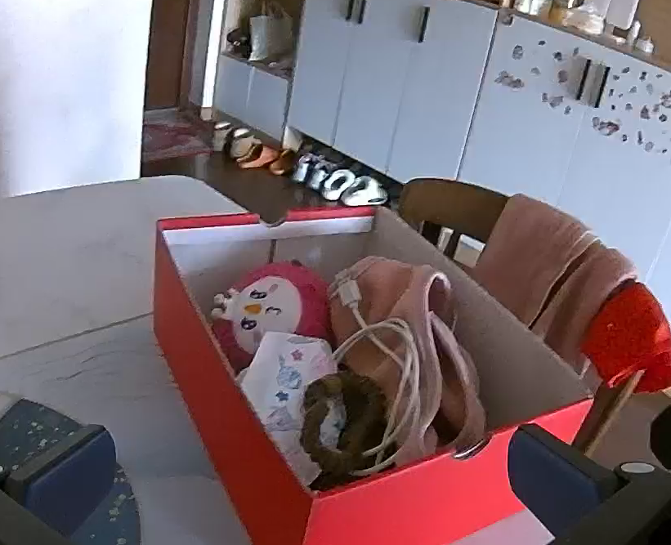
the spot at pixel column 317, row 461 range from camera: 348 mm
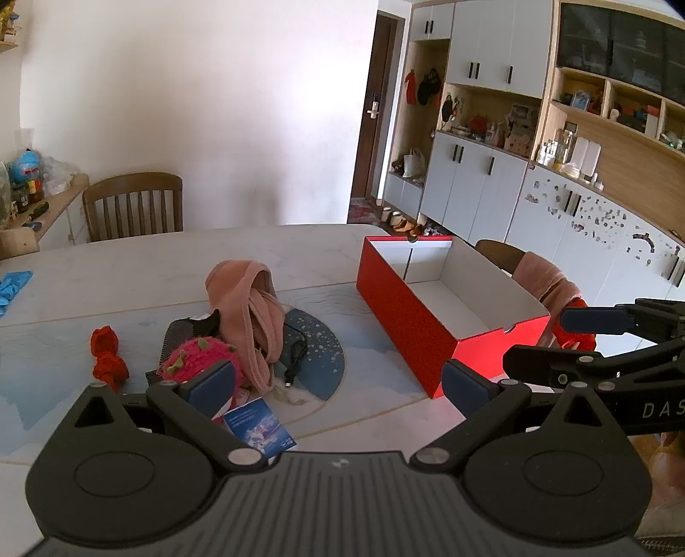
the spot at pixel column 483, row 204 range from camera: 2288 mm
